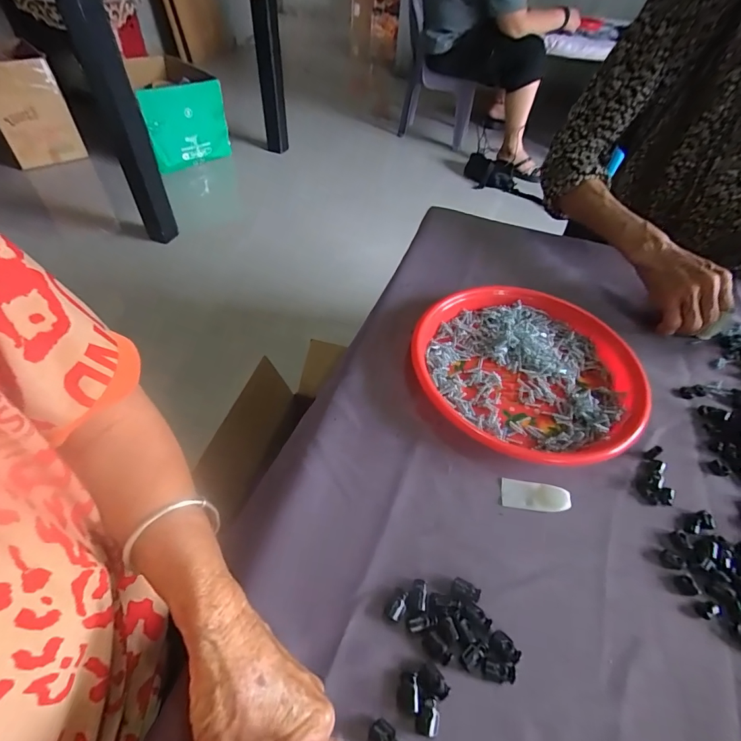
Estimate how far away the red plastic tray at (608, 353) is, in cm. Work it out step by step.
Opposite edges: (411, 336), (650, 415)
True span ≈ 27.3 cm
Apparent span = sqrt((650 - 411)^2 + (415 - 336)^2) = 252 px
Focal length ≈ 400 px
Distance from the camera = focal length * true span / apparent span = 400 * 27.3 / 252 = 43.3 cm
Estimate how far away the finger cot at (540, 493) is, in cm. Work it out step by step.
Opposite edges: (500, 492), (571, 502)
True span ≈ 6.3 cm
Apparent span = sqrt((571 - 500)^2 + (502 - 492)^2) = 72 px
Distance from the camera = focal length * true span / apparent span = 400 * 6.3 / 72 = 35.0 cm
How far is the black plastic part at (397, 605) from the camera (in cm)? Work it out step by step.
Opposite edges: (406, 592), (389, 620)
True span ≈ 2.4 cm
Apparent span = sqrt((406 - 389)^2 + (620 - 592)^2) = 33 px
Distance from the camera = focal length * true span / apparent span = 400 * 2.4 / 33 = 29.1 cm
